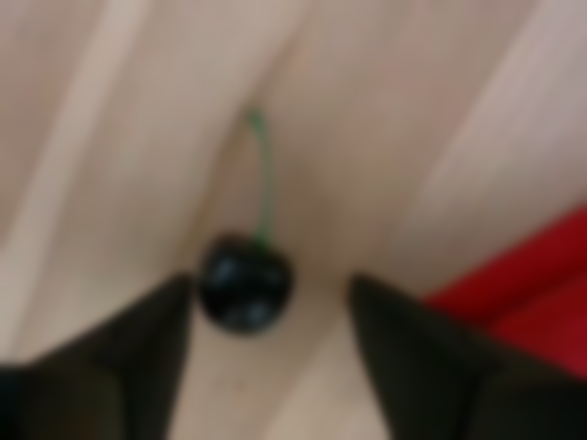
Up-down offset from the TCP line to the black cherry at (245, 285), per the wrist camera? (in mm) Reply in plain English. Offset is 8mm up.
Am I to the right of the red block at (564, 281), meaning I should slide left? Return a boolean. False
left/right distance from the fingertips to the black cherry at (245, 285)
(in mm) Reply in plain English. Close to 8mm to the left.
